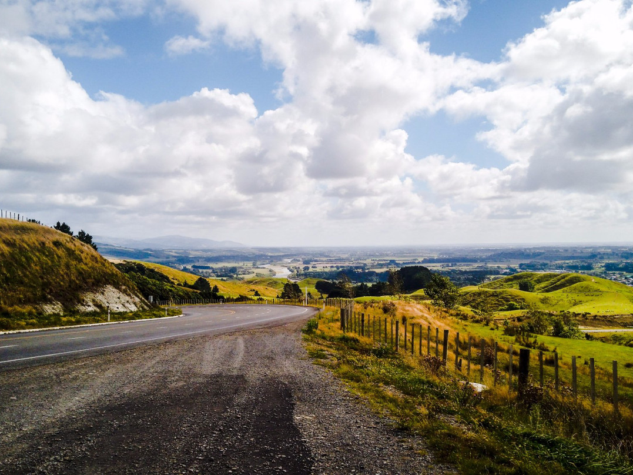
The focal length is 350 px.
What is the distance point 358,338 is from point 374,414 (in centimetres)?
1268

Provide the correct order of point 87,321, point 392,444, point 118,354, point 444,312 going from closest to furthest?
point 392,444, point 118,354, point 87,321, point 444,312

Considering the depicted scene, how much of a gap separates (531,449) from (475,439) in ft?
3.53

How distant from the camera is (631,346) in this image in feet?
99.0

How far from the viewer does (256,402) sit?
365 inches

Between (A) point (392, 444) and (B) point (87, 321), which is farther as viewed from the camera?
(B) point (87, 321)

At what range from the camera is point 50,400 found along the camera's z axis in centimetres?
895

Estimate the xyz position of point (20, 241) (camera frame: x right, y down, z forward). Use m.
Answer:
(-31.22, 0.45, 36.65)

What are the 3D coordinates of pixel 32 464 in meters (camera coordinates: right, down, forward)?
(-4.77, 3.81, 5.83)

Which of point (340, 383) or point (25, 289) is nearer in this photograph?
point (340, 383)

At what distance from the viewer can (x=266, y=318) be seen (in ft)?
126

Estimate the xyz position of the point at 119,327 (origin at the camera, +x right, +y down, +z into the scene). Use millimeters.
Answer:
(-14945, 6880, 26380)

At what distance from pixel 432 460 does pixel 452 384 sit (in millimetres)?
5941

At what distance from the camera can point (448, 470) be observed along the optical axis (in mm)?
5950

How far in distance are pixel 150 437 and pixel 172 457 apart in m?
1.07

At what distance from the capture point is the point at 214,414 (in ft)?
27.4

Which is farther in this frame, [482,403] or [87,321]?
[87,321]

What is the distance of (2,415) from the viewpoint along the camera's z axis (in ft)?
25.8

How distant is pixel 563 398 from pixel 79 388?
14.0m

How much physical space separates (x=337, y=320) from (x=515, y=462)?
86.9 ft

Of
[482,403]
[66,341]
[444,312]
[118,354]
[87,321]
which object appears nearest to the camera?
[482,403]

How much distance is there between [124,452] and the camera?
6326 mm

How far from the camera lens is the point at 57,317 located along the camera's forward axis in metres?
28.4
